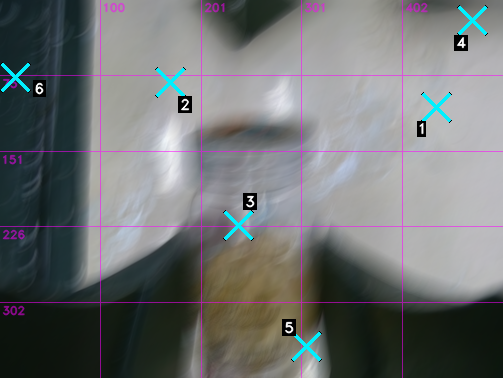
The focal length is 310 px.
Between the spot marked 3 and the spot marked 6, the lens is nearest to the spot marked 3.
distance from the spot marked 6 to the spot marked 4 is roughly 18in
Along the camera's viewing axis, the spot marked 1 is 12in out.
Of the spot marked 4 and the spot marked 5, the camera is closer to the spot marked 5.
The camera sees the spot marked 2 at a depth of 12in.
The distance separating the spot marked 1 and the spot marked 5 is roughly 11in.
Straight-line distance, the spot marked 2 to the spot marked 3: 10in.
